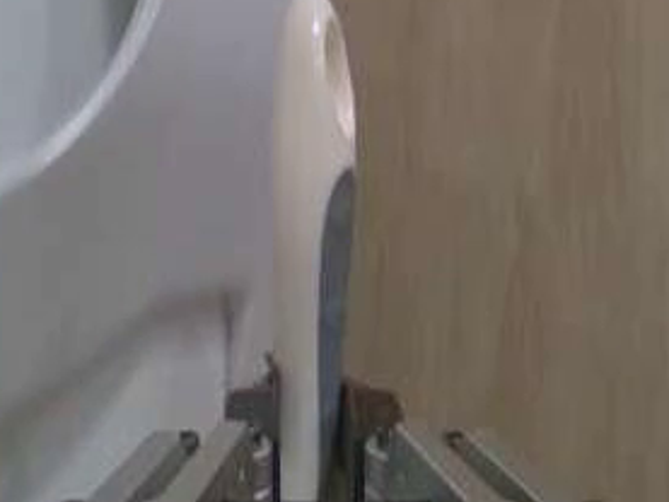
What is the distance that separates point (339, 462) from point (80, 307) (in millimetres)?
145

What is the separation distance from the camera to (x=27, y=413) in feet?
0.974

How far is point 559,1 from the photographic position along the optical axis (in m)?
0.552

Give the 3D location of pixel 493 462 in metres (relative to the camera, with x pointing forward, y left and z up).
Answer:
(0.158, -0.030, -0.030)

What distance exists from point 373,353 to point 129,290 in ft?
1.340

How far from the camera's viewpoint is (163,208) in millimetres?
305

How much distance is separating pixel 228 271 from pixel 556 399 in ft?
1.078

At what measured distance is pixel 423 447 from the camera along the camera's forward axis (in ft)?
0.519

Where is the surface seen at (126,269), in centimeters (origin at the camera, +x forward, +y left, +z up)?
(30.0, 8.1, -0.5)

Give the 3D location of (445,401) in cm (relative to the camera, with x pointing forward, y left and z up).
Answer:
(65.5, -8.8, -9.1)

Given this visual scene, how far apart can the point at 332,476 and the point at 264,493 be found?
1.9cm

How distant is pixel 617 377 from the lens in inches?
21.71

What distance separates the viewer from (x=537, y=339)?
0.601m

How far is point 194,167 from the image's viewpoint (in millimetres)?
312

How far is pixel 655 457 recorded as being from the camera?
532mm

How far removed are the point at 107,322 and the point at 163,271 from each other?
0.090 feet

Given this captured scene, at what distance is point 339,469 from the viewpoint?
0.179 m
